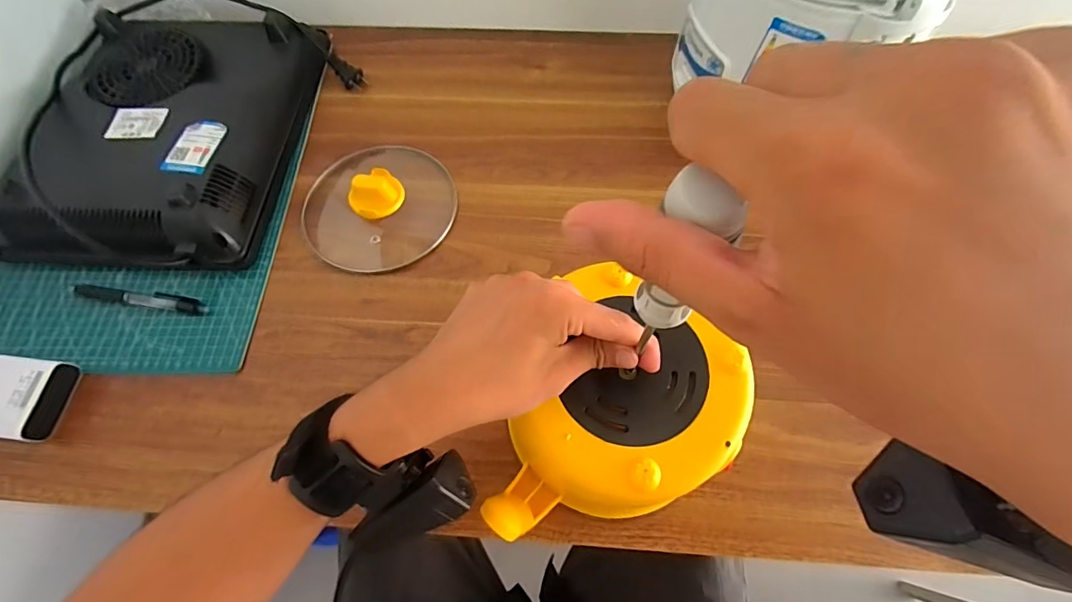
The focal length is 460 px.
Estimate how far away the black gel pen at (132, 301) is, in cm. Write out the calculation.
Edge pixels: (72, 289), (208, 309)
Actual size parallel to the image plane ≈ 13.2 cm
Size in pixels = sqrt((208 - 72)^2 + (309 - 289)^2) = 137 px
Depth = focal length * actual size / size in pixels = 460 * 13.2 / 137 = 44.3 cm
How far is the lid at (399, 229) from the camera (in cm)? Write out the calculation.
Edge pixels: (302, 209), (457, 209)
Actual size parallel to the image plane ≈ 16.1 cm
Size in pixels = 457 - 302 = 155 px
Depth = focal length * actual size / size in pixels = 460 * 16.1 / 155 = 47.8 cm
